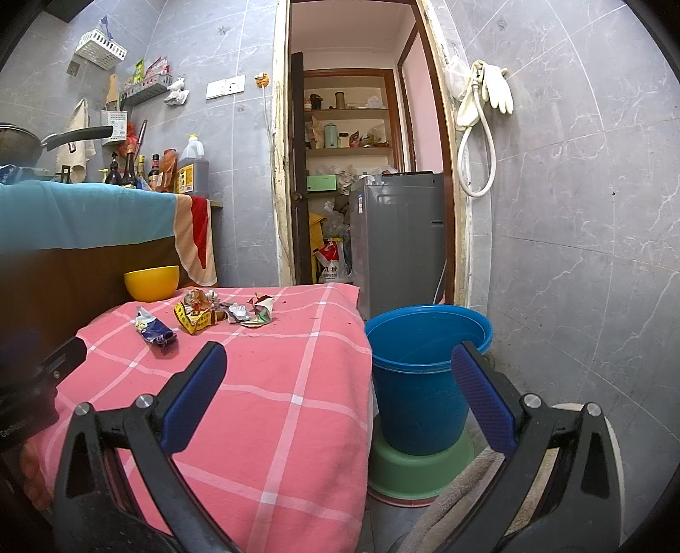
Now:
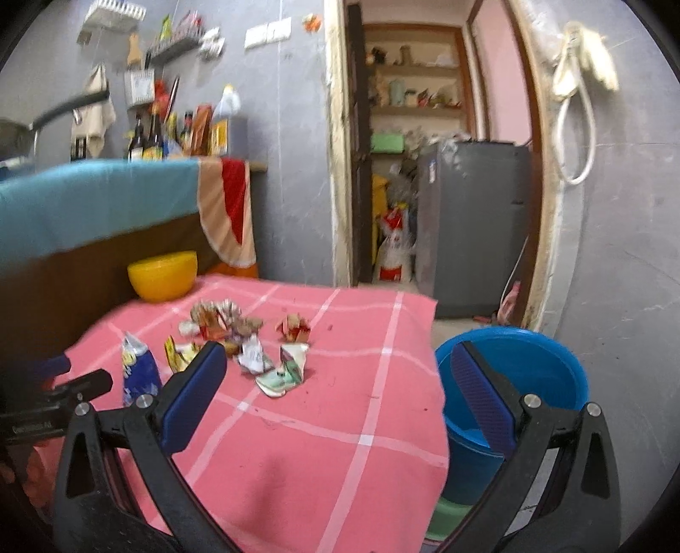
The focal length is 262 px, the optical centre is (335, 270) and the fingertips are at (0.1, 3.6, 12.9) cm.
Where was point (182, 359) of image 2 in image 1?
[186, 317]
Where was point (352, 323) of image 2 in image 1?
[297, 299]
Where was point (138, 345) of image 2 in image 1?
[149, 316]
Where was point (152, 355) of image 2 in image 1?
[161, 322]
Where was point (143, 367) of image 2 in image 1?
[156, 328]
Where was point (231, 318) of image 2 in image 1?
[213, 303]
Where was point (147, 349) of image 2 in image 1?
[156, 319]
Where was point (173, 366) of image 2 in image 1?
[181, 319]
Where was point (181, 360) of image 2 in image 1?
[188, 320]
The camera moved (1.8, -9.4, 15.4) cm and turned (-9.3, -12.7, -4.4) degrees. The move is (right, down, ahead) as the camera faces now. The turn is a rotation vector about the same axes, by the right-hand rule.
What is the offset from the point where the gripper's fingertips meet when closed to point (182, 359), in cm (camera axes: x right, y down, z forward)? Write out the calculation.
In image 1: (186, 317)
Lens distortion: too large to triangulate
Depth ≈ 22.3 cm
Right of the camera ≈ -15.6 cm
Down from the camera ≈ 9.1 cm
Offset = (right, down, depth) − fingertips = (-15.6, 9.1, 22.3) − (0.1, 3.6, 12.9) = (-15.7, 5.5, 9.4) cm
Between the fingers? no
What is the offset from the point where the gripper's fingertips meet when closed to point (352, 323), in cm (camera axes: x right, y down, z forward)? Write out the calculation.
In image 1: (297, 299)
Lens distortion: small
Without the rotation = (297, 299) rotated by (9.3, 12.7, 4.4) degrees = (355, 255)
Shift in y = 255 − 323 = -68 px
Pixels from centre = 255 − 270 = -15 px
Depth = (focal length × move down − pixels from centre × move ahead) / shift = (262 × (-9.4) − (-15) × 15.4) / (-68) = (-2462.8 − (-231)) / (-68) = -2231.8 / (-68) = 32.8 cm
Right of the camera = (x − centre x) × depth / focal length = (352 − 335) × 32.8 / 262 = 2.1 cm
Down from the camera = (y − centre y) × depth / focal length = (323 − 270) × 32.8 / 262 = 6.6 cm
Offset = (right, down, depth) − fingertips = (2.1, 6.6, 32.8) − (0.1, 3.6, 12.9) = (2.0, 3.0, 19.9) cm
Between the fingers? no
